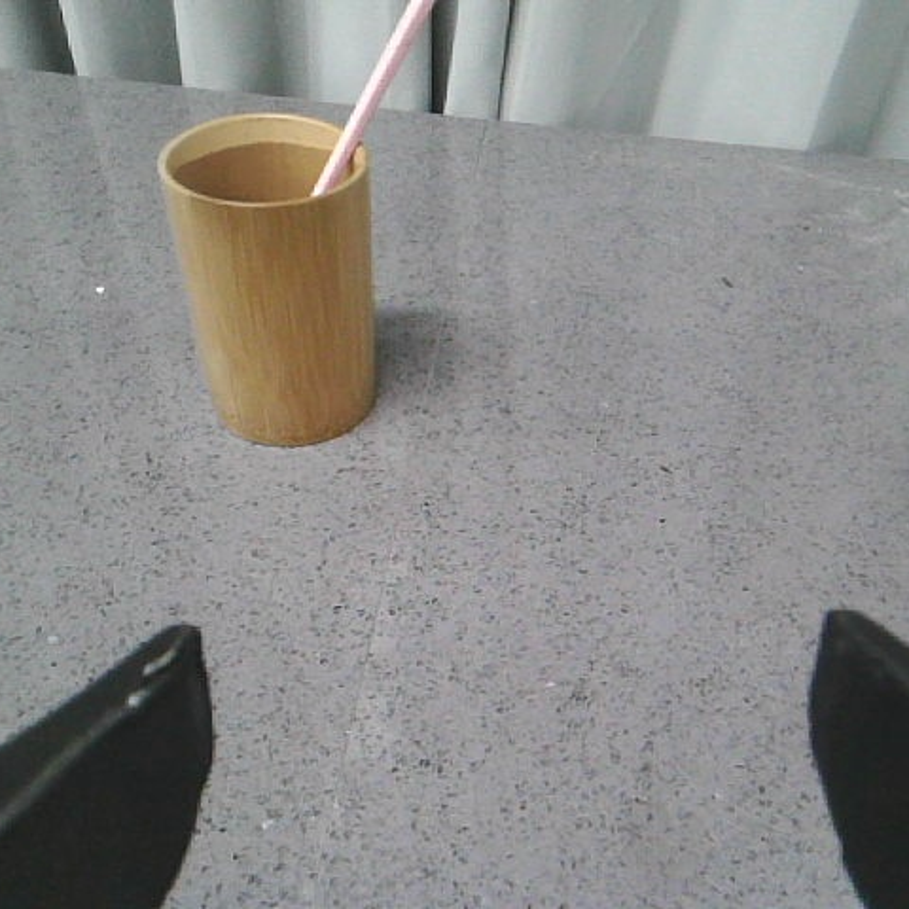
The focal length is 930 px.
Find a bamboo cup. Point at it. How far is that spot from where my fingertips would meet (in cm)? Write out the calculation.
Where the fingertips would meet: pixel (532, 688), depth ≈ 11.7 cm
Bamboo cup: pixel (277, 260), depth ≈ 36.6 cm
Forward = object depth − fingertip depth = 36.6 − 11.7 = 24.9 cm
Right of the fingertips ≈ -9.4 cm
Down from the fingertips ≈ -9.9 cm
Total distance = √(forward² + right² + down²) = √(24.9² + (-9.4)² + (-9.9)²) = 28.4 cm
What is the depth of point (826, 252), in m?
0.601
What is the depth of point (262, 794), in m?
0.319
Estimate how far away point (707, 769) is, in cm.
33.6
